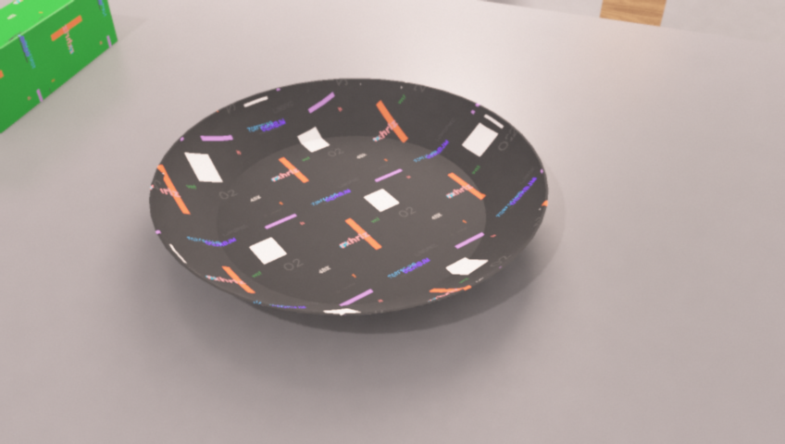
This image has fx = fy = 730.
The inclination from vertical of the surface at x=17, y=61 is 0°.
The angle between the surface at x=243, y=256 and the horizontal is 0°.
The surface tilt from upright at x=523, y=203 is 49°.
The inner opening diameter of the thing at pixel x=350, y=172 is 11 inches.
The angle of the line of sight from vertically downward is 51°.
